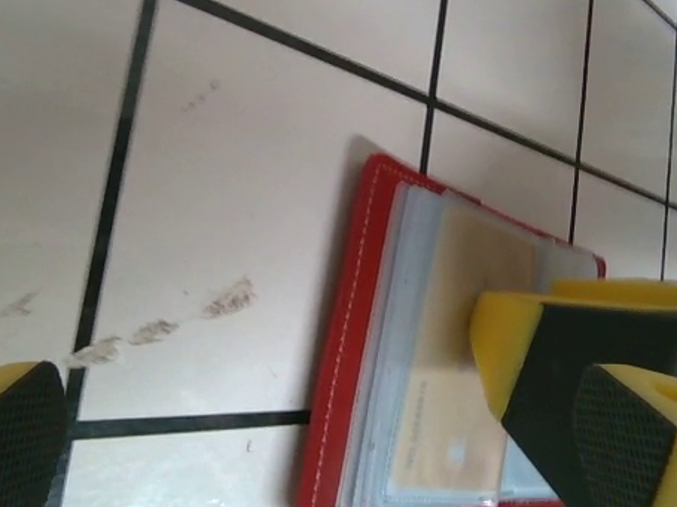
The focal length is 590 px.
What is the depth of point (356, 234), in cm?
16.8
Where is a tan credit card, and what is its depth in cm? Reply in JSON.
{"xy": [450, 442], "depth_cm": 18.8}
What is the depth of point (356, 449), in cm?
16.5
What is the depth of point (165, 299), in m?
0.136
